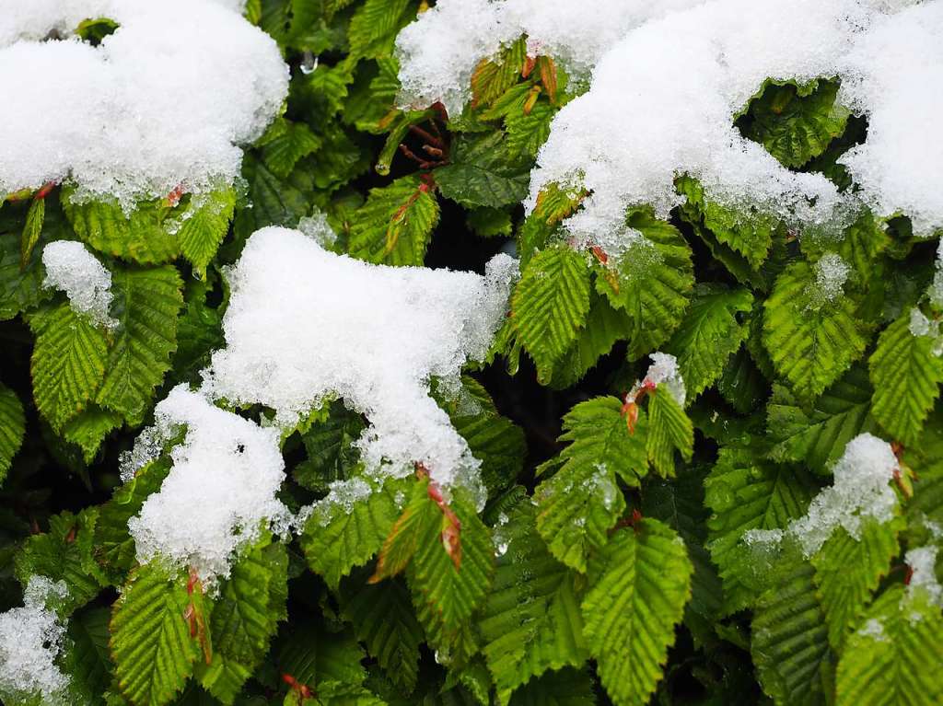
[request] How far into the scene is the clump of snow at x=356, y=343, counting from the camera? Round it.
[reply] The clump of snow at x=356, y=343 sits about 34 centimetres away.
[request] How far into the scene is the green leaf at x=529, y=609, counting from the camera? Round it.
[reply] The green leaf at x=529, y=609 sits about 31 centimetres away.
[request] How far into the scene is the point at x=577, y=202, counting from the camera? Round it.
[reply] The point at x=577, y=202 sits about 33 centimetres away.
